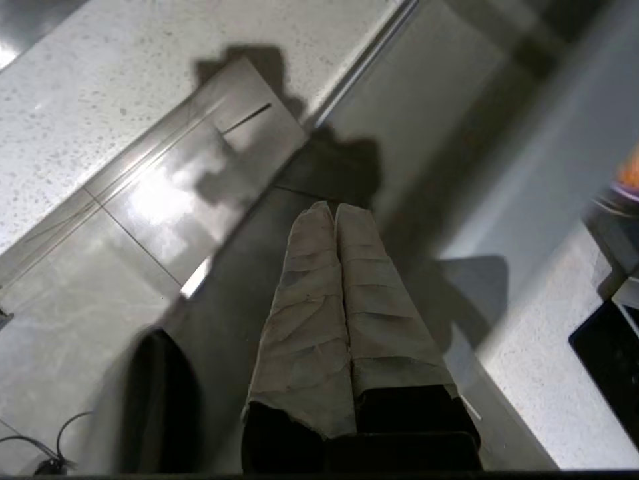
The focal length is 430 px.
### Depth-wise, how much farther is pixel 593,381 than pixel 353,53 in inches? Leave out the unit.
5.7

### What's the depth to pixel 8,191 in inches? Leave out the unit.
13.1

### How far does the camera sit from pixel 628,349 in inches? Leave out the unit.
21.2

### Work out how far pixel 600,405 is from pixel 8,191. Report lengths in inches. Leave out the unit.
26.9

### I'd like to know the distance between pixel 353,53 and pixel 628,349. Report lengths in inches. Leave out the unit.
18.8

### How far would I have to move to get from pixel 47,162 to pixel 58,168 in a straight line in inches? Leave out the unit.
0.4

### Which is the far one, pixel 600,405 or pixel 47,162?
pixel 600,405

